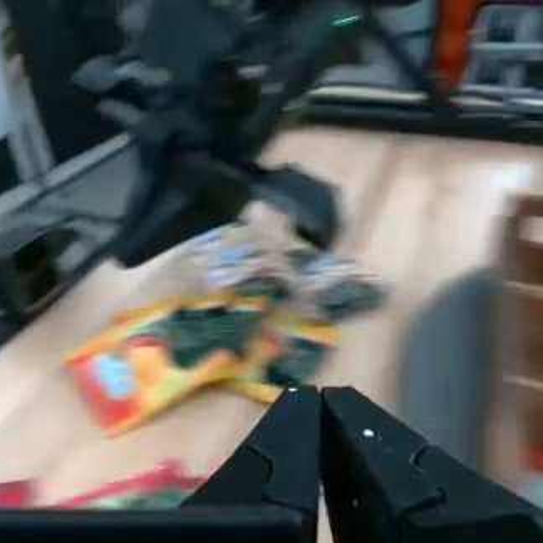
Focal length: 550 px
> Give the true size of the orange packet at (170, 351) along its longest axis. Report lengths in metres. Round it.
It measures roughly 0.12 metres.
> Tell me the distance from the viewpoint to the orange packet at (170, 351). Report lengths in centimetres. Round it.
The camera is 31 centimetres from the orange packet at (170, 351).
